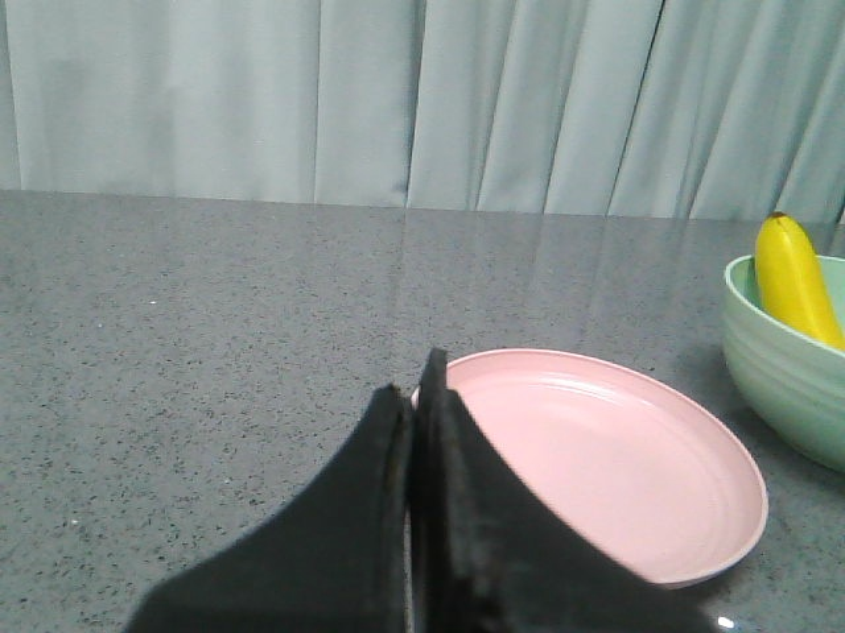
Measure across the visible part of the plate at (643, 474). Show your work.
True size ≈ 19.1 cm
Opposite edges: (483, 352), (747, 550)
Apparent size = sqrt((747 - 483)^2 + (550 - 352)^2) = 330 px
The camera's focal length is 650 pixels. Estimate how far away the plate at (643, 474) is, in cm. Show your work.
Distance from the camera = focal length * true size / apparent size = 650 * 19.1 / 330 = 37.6 cm
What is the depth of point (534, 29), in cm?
75.8
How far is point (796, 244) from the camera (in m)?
0.449
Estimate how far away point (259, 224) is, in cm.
69.8
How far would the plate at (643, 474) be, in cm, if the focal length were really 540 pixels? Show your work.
Distance from the camera = focal length * true size / apparent size = 540 * 19.1 / 330 = 31.3 cm
